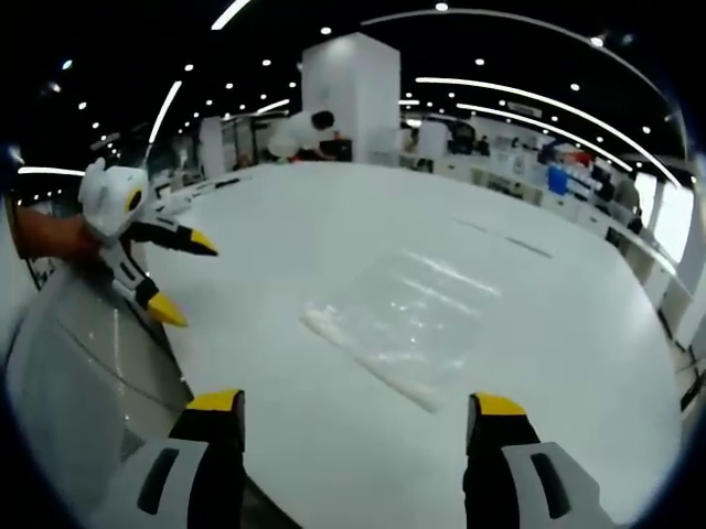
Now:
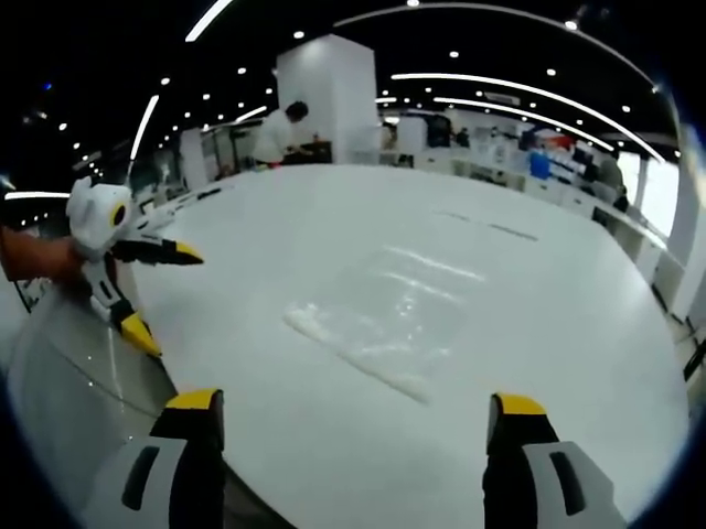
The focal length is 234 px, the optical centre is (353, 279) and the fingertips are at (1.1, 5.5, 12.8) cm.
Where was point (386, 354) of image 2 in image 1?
[401, 362]
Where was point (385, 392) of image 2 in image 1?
[399, 401]
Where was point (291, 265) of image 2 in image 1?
[310, 263]
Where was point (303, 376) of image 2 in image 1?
[319, 378]
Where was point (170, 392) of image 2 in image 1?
[176, 376]
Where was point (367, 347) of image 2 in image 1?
[383, 354]
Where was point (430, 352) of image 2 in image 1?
[444, 362]
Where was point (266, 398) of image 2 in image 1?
[280, 397]
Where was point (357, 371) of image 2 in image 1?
[372, 377]
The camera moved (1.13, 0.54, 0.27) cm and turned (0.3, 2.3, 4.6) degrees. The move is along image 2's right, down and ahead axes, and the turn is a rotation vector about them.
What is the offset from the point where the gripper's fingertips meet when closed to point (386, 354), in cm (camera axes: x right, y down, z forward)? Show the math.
In image 1: (401, 362)
Lens distortion: too large to triangulate
Estimated depth ~ 20.4 cm
Right of the camera ~ 3.0 cm
Down from the camera ~ 6.8 cm
Offset = (right, down, depth) - fingertips = (3.0, 6.8, 20.4) - (1.1, 5.5, 12.8) = (1.9, 1.3, 7.6) cm
Between the fingers? no
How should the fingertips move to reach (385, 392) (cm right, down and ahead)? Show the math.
In image 1: (399, 401)
Lens distortion: too large to triangulate
Estimated depth ~ 17.2 cm
Right of the camera ~ 2.6 cm
Down from the camera ~ 9.1 cm
Offset = (right, down, depth) - fingertips = (2.6, 9.1, 17.2) - (1.1, 5.5, 12.8) = (1.5, 3.6, 4.4) cm
Between the fingers? no
